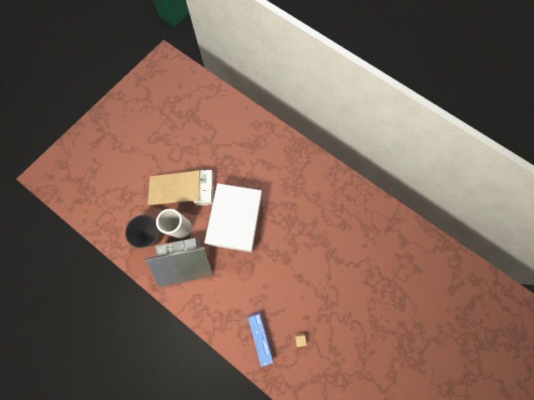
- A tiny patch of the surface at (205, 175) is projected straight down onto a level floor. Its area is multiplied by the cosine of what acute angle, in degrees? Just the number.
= 0
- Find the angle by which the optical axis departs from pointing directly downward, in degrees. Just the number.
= 15
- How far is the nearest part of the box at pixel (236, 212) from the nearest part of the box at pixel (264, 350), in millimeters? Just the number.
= 168
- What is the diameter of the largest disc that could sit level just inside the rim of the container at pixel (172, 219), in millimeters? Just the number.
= 56
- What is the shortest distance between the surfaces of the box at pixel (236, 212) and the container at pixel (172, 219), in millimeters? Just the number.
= 62
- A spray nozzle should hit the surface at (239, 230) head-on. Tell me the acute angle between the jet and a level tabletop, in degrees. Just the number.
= 90
